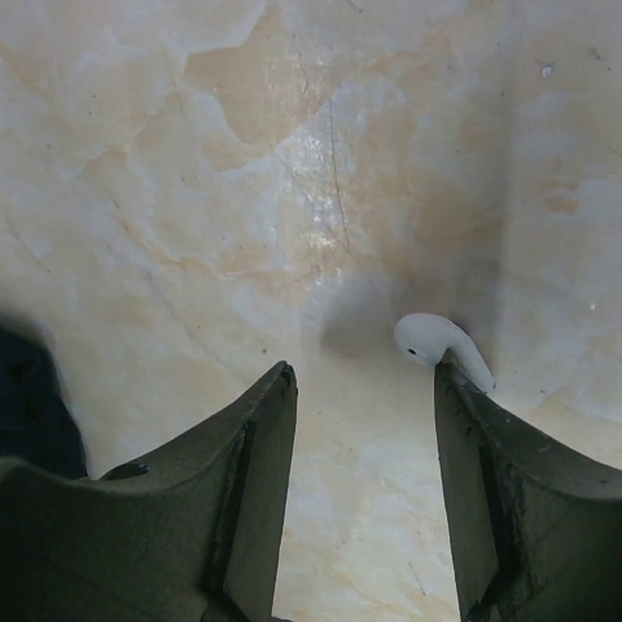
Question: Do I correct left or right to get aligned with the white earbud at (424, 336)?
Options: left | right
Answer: right

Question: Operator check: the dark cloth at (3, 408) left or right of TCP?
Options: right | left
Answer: left

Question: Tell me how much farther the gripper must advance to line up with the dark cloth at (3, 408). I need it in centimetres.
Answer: 1.5 centimetres

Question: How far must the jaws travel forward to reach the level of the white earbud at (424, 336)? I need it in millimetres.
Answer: 7 millimetres

